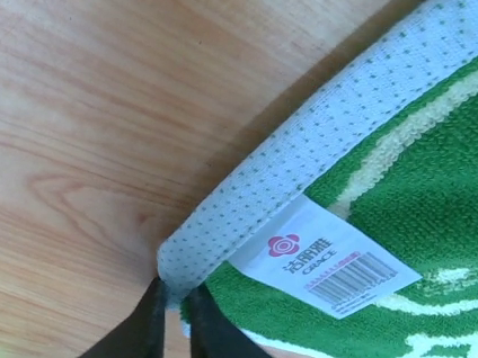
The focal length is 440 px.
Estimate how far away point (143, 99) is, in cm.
9.8
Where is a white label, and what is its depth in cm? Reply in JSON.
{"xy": [307, 254], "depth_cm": 13.2}
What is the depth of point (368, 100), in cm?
9.3
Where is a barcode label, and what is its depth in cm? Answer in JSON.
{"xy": [368, 271], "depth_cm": 13.8}
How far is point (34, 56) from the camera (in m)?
0.09
